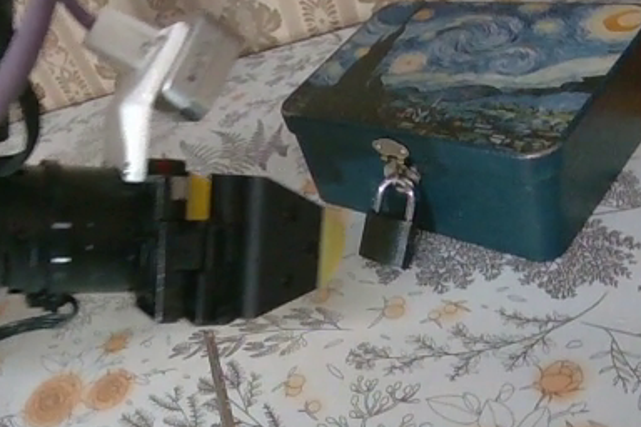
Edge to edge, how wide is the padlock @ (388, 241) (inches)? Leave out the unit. 1.1
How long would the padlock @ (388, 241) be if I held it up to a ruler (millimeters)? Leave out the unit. 49
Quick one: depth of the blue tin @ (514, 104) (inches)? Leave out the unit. 12.7
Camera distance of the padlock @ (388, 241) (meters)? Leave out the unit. 0.370
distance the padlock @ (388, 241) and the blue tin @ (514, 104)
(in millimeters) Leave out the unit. 97
